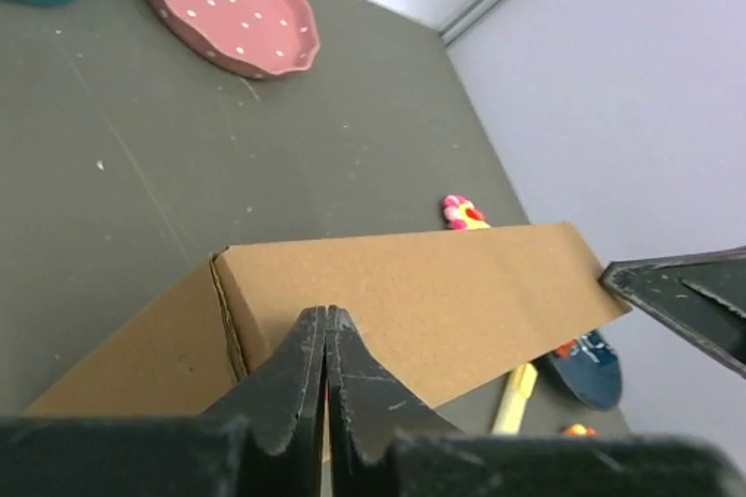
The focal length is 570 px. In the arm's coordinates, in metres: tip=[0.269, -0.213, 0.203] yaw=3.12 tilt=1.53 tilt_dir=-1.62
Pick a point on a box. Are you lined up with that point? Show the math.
Box: pixel (457, 306)
Going straight down, the gripper lands at: (66, 477)
Gap right in the image ~ 0.066 m
Gap up in the image ~ 0.033 m
Image right, in the arm's axes = (cos(yaw), sin(yaw)) = (cos(3.12), sin(3.12)) = (-1.000, 0.022)
Image up, in the arm's axes = (-sin(yaw), cos(yaw)) = (-0.022, -1.000)
Move = gap right * image right + gap up * image up = 0.066 * (-1.000, 0.022) + 0.033 * (-0.022, -1.000) = (-0.067, -0.032) m
Target = tip + move = (0.269, -0.213) + (-0.067, -0.032) = (0.202, -0.245) m
Length of the move = sqrt((-0.067)**2 + (-0.032)**2) = 0.074 m
Lined up (within 0.02 m)? 0.074 >= 0.02, so no
